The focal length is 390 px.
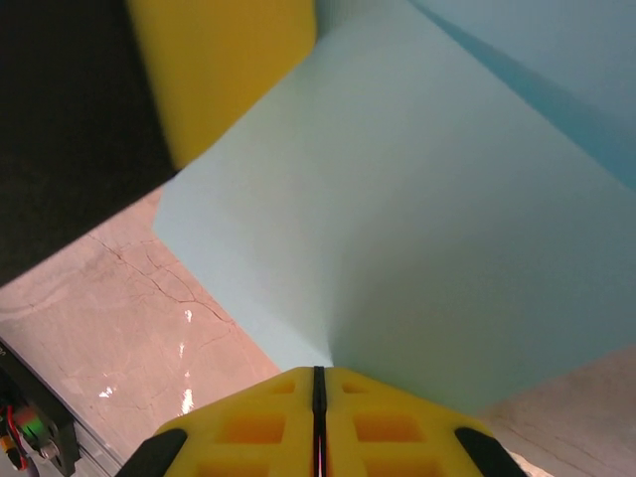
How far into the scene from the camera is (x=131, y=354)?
16.9 cm

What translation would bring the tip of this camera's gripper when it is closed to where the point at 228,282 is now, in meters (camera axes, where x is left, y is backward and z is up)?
(0.026, -0.022, 0.023)

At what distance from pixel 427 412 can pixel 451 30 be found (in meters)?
0.063

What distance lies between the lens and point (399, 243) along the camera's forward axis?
0.261ft

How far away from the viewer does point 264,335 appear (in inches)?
4.47

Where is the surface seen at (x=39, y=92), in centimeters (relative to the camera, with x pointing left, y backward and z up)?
(2.8, -4.0, 1.5)

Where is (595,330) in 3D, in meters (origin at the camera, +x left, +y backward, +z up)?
(-0.047, -0.065, -0.015)

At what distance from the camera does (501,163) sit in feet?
0.210

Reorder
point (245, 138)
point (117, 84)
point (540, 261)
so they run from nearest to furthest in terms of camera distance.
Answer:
point (117, 84) < point (540, 261) < point (245, 138)

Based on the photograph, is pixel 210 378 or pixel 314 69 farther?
pixel 210 378

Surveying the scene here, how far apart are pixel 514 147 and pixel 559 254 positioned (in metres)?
0.019

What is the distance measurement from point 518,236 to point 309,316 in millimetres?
54

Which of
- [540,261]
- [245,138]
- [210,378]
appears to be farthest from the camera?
[210,378]

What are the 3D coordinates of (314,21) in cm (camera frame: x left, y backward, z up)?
(0.0, -7.2, 4.1)

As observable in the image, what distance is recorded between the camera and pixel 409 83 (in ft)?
0.222

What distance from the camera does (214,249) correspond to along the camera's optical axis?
113mm

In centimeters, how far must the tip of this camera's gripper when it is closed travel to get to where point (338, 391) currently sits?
1.8

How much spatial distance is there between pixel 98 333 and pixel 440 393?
15.9cm

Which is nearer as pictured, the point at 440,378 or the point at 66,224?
the point at 66,224

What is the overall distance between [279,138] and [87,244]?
0.362 ft

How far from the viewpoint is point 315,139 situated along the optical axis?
0.269 ft

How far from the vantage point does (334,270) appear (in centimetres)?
9.1

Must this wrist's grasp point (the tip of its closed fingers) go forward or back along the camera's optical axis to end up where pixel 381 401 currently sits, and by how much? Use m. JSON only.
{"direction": "back", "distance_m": 0.022}

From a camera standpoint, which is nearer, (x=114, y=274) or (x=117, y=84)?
(x=117, y=84)

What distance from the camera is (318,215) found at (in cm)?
8.8

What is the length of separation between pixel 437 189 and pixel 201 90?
4.4 cm

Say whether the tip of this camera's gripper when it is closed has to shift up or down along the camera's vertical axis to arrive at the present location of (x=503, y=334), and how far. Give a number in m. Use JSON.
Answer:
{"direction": "up", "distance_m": 0.017}
